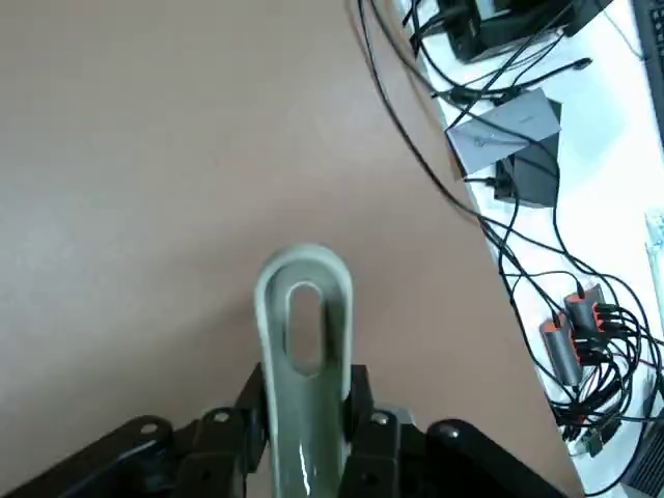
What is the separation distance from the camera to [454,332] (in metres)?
0.52

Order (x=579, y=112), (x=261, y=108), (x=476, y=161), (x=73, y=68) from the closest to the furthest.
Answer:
(x=73, y=68), (x=261, y=108), (x=476, y=161), (x=579, y=112)

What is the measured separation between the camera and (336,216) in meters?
0.45

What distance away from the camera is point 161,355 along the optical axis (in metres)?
0.37

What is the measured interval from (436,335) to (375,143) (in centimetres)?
24.7

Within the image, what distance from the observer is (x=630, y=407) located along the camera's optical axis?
0.68m

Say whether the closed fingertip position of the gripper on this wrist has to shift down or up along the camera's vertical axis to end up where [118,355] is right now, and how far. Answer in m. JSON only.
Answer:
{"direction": "down", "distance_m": 0.039}

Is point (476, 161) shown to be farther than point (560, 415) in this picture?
No

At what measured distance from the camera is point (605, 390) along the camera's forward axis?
1.819 feet

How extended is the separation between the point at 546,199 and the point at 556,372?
0.26 meters

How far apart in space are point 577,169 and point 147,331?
0.64m

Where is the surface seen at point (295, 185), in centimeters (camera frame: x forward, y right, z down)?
(42.7, -4.1, -7.4)

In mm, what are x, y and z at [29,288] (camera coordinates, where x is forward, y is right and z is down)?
(328, -250, 28)

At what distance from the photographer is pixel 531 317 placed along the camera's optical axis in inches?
22.82

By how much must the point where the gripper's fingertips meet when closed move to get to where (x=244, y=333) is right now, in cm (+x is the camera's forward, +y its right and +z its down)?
(24.7, -8.1, 2.8)

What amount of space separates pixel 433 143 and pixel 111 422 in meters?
0.46

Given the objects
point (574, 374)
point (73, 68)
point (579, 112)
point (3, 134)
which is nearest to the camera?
point (3, 134)

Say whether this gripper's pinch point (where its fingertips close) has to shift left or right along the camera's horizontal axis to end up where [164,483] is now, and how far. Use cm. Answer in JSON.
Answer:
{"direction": "left", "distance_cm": 2.4}

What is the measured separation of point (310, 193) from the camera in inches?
17.12

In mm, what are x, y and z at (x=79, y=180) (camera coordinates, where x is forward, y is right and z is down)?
(344, -219, -64)

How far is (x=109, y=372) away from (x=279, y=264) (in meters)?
0.31

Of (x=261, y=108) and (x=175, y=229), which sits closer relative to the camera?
(x=175, y=229)

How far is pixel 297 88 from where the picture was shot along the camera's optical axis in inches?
16.89

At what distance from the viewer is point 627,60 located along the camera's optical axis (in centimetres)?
68.2

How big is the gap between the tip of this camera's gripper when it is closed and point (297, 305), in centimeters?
25.6

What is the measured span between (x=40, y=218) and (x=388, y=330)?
36.0 cm

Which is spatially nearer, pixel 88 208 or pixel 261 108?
pixel 88 208
